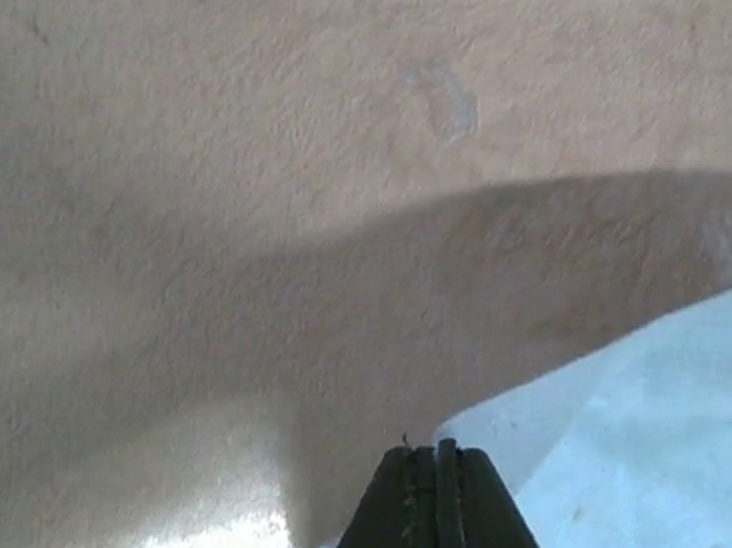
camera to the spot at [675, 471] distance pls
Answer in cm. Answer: About 15.5 cm from the camera.
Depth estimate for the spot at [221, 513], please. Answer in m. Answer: About 0.122 m from the camera.
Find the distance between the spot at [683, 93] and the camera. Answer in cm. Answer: Around 14.5 cm.
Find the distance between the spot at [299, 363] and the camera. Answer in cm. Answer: Somewhere near 12.3 cm.
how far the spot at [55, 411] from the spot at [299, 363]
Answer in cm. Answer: Best guess: 3.4 cm.
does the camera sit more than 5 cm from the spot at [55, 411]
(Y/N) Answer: Y
